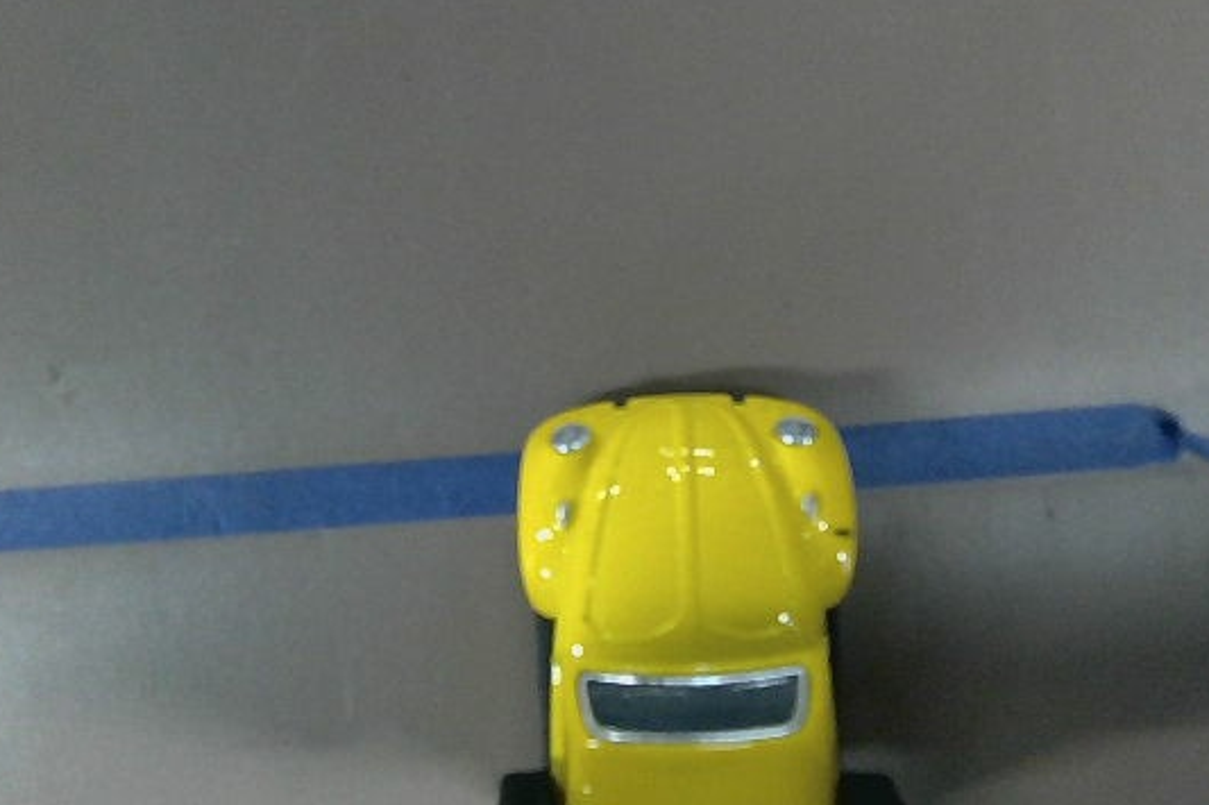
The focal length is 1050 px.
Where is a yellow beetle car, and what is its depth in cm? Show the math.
Position in the image: (688, 522)
Edge pixels: (550, 691), (831, 691)
Apparent size = 831 - 550 = 281 px
Actual size: about 3.8 cm
Depth = focal length * actual size / apparent size = 1050 * 3.8 / 281 = 14.2 cm
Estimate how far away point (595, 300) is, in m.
0.165
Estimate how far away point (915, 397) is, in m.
0.167
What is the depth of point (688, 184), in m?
0.163
